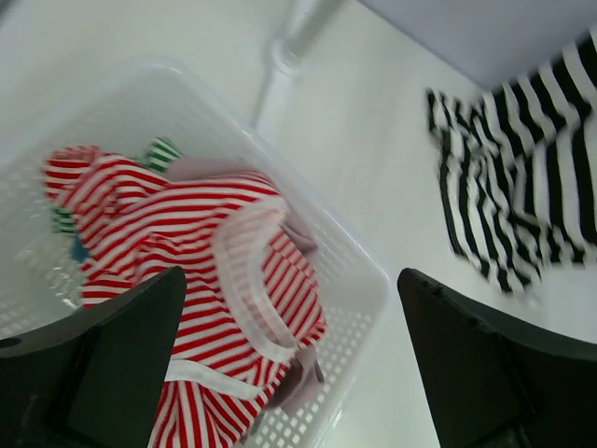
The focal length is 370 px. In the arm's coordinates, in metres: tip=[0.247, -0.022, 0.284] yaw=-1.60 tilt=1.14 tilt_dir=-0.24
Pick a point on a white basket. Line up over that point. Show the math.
White basket: at (154, 98)
Going straight down, the gripper lands at: (216, 291)
Offset right in the image ≈ -0.058 m
Offset up in the image ≈ 0.180 m
Image right, in the arm's axes = (cos(yaw), sin(yaw)) = (cos(-1.60), sin(-1.60)) = (-0.029, -1.000)
Image up, in the arm's axes = (-sin(yaw), cos(yaw)) = (1.000, -0.029)
Move = offset right × image right + offset up × image up = -0.058 × (-0.029, -1.000) + 0.180 × (1.000, -0.029) = (0.182, 0.053) m
Target = tip + move = (0.247, -0.022) + (0.182, 0.053) = (0.429, 0.031) m
Length of the move = √(0.182² + 0.053²) = 0.190 m
Lined up already (within 0.02 m)? 0.190 ≥ 0.02, so no
